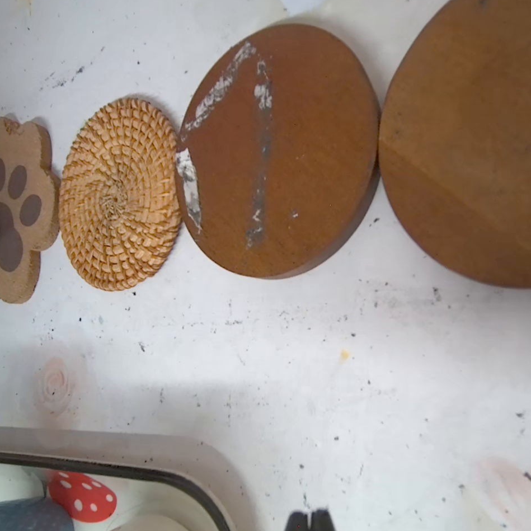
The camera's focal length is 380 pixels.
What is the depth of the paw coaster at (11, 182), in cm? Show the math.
Actual size ≈ 12.6 cm
Edges: (9, 119), (11, 302)
Size in the image = √((11 - 9)² + (302 - 119)²) = 183 px
Depth = focal length · actual size / size in the image = 380 · 12.6 / 183 = 26.2 cm
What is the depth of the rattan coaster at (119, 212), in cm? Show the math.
Actual size ≈ 10.8 cm
Edges: (113, 102), (124, 289)
Size in the image = √((124 - 113)² + (289 - 102)²) = 187 px
Depth = focal length · actual size / size in the image = 380 · 10.8 / 187 = 21.9 cm
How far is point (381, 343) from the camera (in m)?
0.164
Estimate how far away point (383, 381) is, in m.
0.164
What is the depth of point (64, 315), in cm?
25.5
